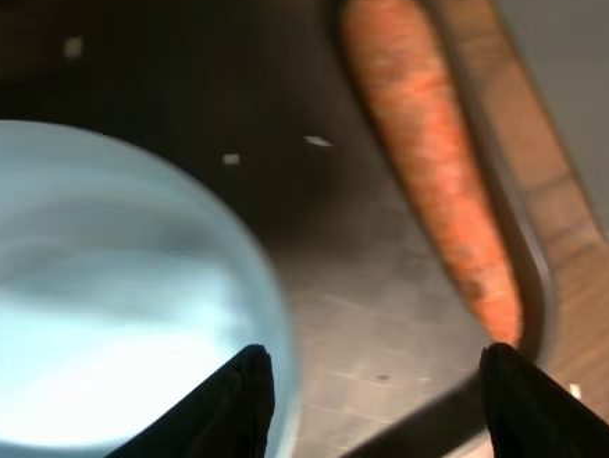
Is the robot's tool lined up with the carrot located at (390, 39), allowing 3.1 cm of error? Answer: No
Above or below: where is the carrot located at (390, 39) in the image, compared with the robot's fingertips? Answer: Above
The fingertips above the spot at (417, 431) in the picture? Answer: Yes
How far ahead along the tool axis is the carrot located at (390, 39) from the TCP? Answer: 6.7 cm
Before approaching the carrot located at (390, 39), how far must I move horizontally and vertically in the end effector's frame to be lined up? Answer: Right by 0.6 cm / up by 5.8 cm
